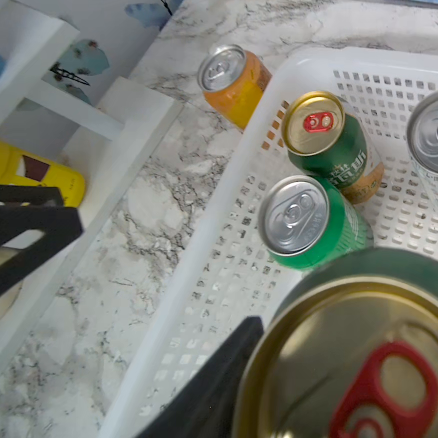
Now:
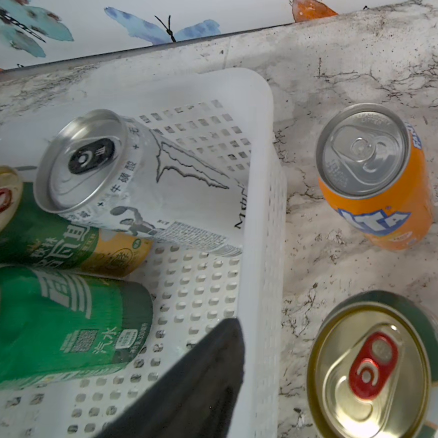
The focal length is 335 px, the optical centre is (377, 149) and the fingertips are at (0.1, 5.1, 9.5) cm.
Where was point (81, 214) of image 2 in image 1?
out of view
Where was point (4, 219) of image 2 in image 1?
[329, 139]
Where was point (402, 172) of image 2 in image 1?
out of view
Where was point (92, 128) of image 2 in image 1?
out of view
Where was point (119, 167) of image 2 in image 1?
out of view
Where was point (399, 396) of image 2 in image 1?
out of view
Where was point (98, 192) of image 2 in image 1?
out of view
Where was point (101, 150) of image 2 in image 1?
out of view
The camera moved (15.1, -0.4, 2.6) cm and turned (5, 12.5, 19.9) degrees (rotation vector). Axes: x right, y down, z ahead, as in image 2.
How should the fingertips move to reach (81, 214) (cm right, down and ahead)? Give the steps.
Same point in image 1: out of view, so can't triangulate
Estimated depth ≈ 16.6 cm
Right of the camera ≈ -14.7 cm
Down from the camera ≈ 3.0 cm
Offset = (right, down, depth) − fingertips = (-14.7, 3.0, 16.6) − (0.1, 5.1, 9.5) = (-14.8, -2.1, 7.1) cm
Between the fingers? no
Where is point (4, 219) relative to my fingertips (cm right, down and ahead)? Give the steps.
Same point in image 1: (329, 139)
Lens distortion: small
Corrected for the turn = (329, 139) rotated by (-5, -12.5, -19.9) degrees = (257, 199)
Disparity in x = 257 − 4 = 253 px
Pixels from centre = 257 − 377 = -120 px
Depth = (focal length × move right − pixels from centre × move ahead) ÷ disparity = (335 × 15.1 − (-120) × 2.6) ÷ 253 = (5058.5 − (-312)) ÷ 253 = 5370.5 ÷ 253 = 21.2 cm
Right of the camera ≈ -23.7 cm
Down from the camera ≈ 4.2 cm
Offset = (right, down, depth) − fingertips = (-23.7, 4.2, 21.2) − (0.1, 5.1, 9.5) = (-23.8, -0.9, 11.7) cm
Between the fingers? no
